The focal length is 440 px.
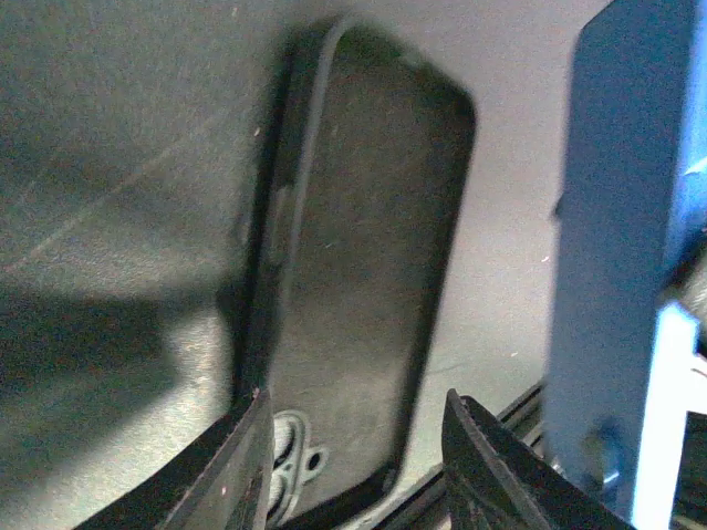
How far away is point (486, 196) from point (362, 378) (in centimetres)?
9.9

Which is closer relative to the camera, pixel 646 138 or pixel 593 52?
pixel 646 138

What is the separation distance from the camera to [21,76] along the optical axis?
70 mm

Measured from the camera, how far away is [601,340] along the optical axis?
0.11 metres

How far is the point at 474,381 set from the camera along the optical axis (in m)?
0.23

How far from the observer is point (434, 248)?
169mm

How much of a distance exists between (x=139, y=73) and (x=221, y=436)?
2.67 inches

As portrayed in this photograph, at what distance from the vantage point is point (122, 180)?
0.08 meters

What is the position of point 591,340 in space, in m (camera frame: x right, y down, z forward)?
(0.064, 0.020, 0.116)

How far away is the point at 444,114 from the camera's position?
156 mm

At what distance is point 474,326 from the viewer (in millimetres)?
212

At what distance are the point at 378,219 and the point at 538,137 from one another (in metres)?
0.13

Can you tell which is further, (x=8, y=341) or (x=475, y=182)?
(x=475, y=182)

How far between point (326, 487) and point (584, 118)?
5.62 inches

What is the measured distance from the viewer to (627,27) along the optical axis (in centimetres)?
9.7

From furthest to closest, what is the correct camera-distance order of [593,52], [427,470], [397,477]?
[427,470]
[397,477]
[593,52]

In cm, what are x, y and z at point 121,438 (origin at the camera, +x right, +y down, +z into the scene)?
(-5.1, 3.8, 9.4)

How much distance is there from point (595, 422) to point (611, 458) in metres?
0.01

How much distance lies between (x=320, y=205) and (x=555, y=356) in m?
0.09

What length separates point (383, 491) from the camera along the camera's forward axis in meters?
0.17

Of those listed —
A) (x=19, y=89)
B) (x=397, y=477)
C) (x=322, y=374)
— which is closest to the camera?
(x=19, y=89)

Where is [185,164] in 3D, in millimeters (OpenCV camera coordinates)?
(-36, -21, 92)

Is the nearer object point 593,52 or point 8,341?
point 8,341
